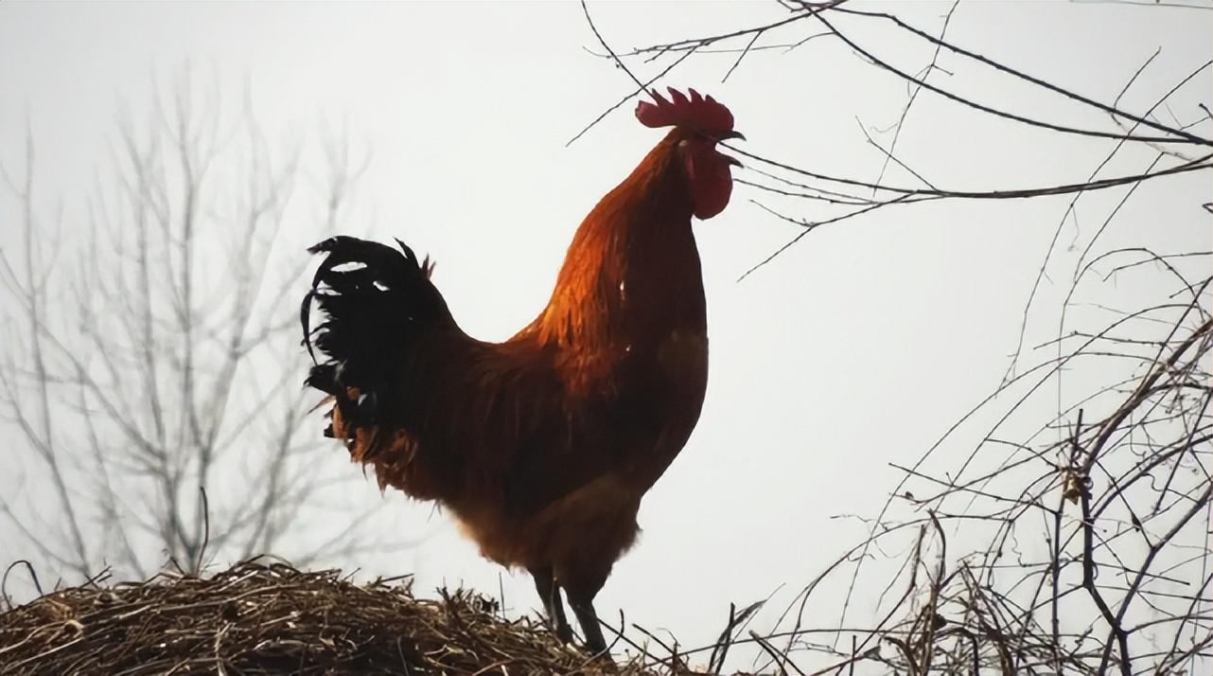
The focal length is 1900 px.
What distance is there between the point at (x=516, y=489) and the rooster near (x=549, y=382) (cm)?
I'd say 11.9 cm.

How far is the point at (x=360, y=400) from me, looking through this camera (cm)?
The camera is 198.6 cm from the point at (x=360, y=400).

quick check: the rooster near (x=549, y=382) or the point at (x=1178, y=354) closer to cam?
The point at (x=1178, y=354) is nearer.

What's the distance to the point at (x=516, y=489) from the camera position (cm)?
197.2 cm from the camera.

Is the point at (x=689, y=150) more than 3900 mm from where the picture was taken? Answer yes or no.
no

